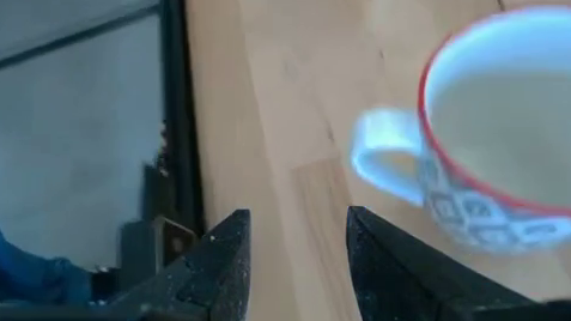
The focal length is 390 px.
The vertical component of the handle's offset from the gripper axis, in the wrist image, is 1.4 centimetres up.
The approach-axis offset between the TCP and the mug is 6.4 centimetres.
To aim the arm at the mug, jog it 10.5 centimetres to the right and 3.2 centimetres up.
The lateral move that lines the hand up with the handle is 4.0 centimetres to the right.
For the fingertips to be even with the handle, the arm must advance 5.6 centimetres.
